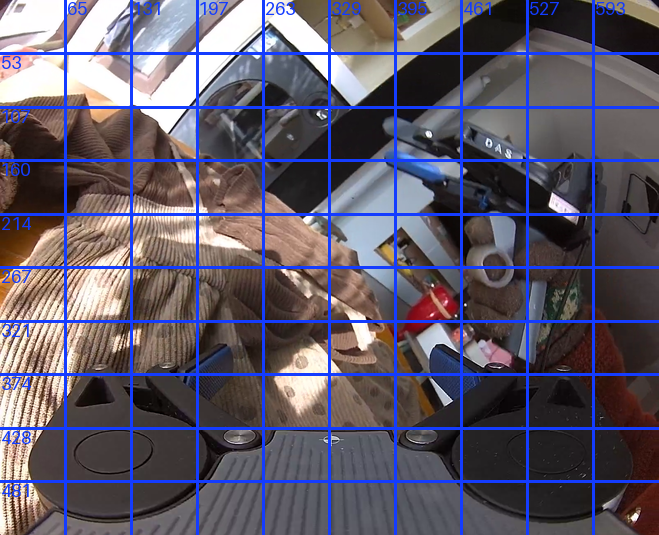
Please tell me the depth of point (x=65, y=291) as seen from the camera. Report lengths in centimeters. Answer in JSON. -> {"value_cm": 10}
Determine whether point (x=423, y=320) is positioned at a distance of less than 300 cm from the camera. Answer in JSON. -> {"value": true}
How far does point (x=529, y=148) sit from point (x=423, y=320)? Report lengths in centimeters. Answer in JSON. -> {"value_cm": 216}
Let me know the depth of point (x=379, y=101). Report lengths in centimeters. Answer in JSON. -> {"value_cm": 146}
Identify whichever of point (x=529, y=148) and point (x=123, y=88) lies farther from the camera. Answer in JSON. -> {"value": "point (x=529, y=148)"}
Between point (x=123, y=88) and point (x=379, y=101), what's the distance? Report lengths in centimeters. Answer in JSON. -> {"value_cm": 130}
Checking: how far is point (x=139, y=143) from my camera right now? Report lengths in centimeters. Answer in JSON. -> {"value_cm": 20}
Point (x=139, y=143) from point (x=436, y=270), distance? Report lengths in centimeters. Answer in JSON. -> {"value_cm": 360}
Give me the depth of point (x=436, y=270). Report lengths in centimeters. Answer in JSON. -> {"value_cm": 350}
